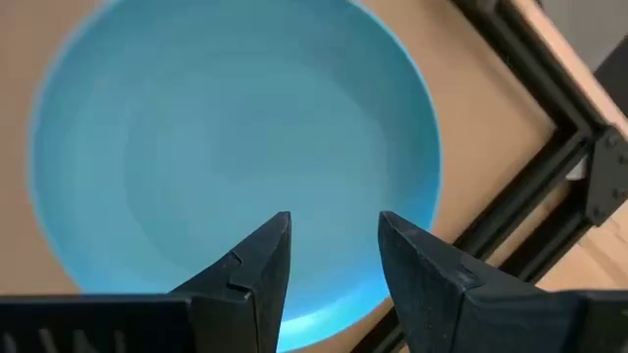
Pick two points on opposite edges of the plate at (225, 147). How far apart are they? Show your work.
Real span ≈ 27.4 cm
Edge pixels: (31, 176), (441, 176)
Apparent span = 441 - 31 = 410 px
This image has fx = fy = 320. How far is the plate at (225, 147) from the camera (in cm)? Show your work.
Depth = focal length * real span / apparent span = 320 * 27.4 / 410 = 21.4 cm
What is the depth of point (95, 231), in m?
0.228
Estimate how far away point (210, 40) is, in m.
0.211
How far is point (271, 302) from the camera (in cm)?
7.2
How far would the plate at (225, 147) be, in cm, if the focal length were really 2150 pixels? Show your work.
Depth = focal length * real span / apparent span = 2150 * 27.4 / 410 = 143.7 cm
